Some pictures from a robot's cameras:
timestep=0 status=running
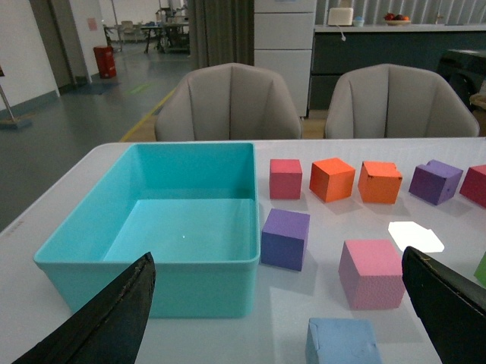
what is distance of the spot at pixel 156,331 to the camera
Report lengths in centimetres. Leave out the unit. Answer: 34.5
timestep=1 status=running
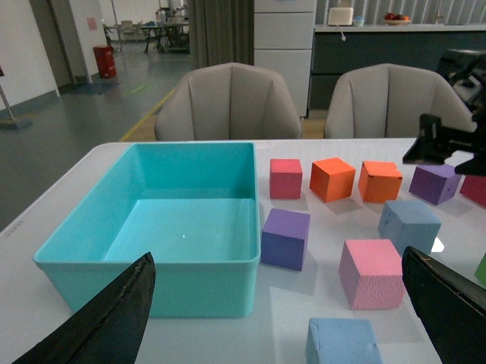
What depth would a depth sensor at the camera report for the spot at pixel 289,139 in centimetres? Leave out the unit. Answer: 93.4
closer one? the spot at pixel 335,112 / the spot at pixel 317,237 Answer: spot at pixel 317,237
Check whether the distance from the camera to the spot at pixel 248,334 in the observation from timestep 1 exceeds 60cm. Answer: No
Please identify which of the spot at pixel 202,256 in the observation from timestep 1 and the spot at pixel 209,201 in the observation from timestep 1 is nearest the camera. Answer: spot at pixel 202,256 in the observation from timestep 1
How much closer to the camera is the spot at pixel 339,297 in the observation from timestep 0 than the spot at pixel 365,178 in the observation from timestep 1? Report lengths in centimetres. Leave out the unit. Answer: 17.5
